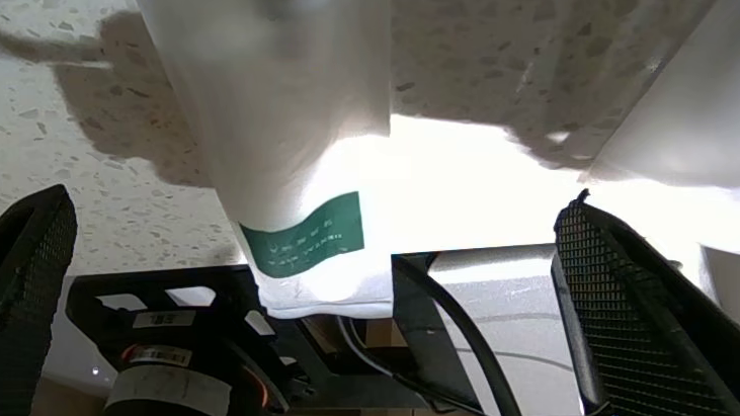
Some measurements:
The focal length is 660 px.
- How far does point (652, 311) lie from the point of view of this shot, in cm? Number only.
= 9.8
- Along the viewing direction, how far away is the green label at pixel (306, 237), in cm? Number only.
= 14.7
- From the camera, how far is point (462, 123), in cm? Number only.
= 12.9
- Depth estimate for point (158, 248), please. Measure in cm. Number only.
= 18.9
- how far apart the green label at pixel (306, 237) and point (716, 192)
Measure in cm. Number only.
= 7.9
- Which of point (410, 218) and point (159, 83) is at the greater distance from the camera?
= point (410, 218)
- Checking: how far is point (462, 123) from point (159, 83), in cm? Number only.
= 5.7
